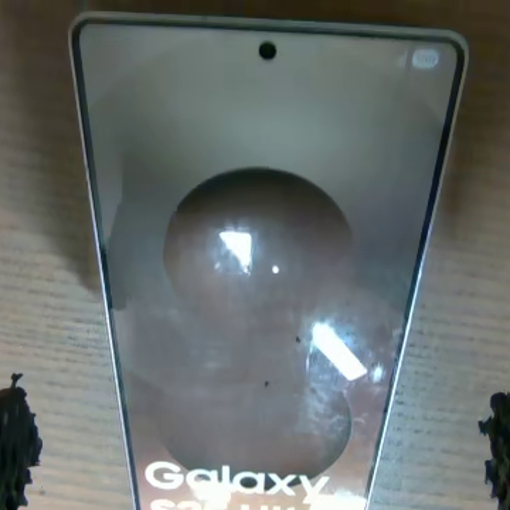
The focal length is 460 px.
### In the tool frame, what's the up/down move from the current aim to the phone seen at (267, 125), in mm? No need to be exact.
up by 54

### If the hand keeps moving straight where it points, how far until the fingertips are level with the phone seen at (267, 125), in mm? No need to be exact.
27

